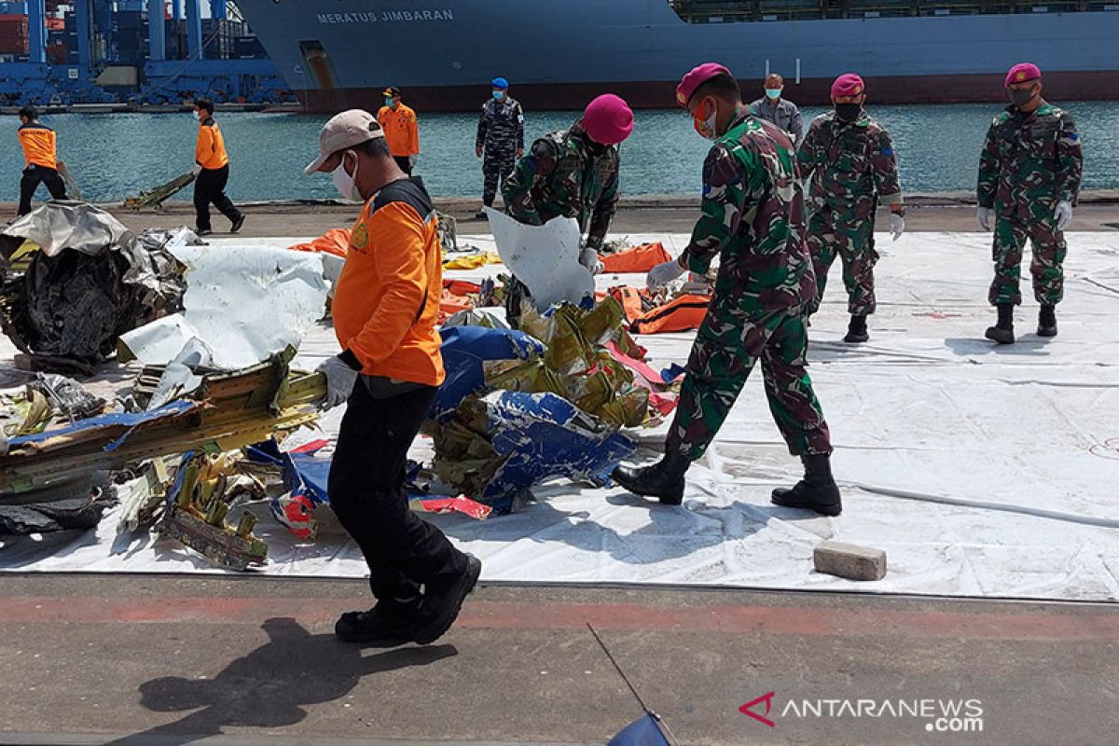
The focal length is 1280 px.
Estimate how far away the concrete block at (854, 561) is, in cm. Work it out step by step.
Opposite edges: (812, 556), (887, 568)
Physical size ~ 28.2 cm
Size in the image = sqrt((887 - 812)**2 + (568 - 556)**2) = 76 px
Distance = focal length * physical size / size in the image = 1280 * 28.2 / 76 = 474.9 cm
